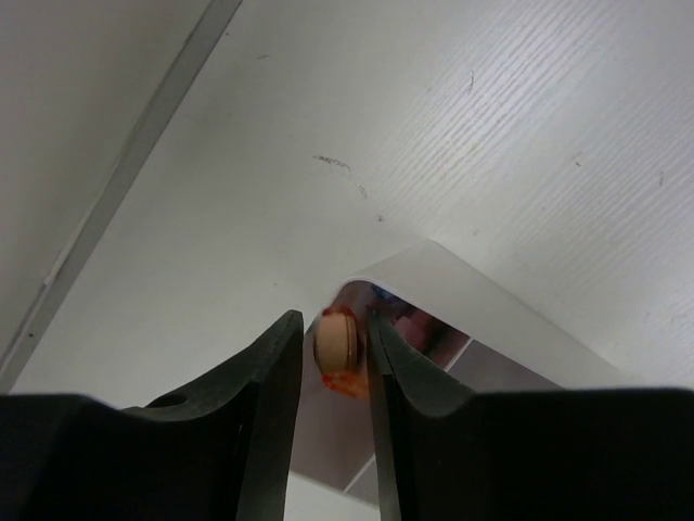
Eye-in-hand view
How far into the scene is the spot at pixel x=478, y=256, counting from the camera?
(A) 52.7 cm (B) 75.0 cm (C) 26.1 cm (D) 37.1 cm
C
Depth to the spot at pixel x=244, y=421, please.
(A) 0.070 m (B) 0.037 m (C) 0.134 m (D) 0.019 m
A
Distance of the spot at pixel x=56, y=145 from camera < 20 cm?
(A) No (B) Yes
A
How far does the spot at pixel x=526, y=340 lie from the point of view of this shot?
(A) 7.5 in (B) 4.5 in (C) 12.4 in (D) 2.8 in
A
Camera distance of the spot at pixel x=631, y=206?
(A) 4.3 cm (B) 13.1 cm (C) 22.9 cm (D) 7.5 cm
C
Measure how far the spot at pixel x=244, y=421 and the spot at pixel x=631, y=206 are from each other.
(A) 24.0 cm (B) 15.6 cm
A
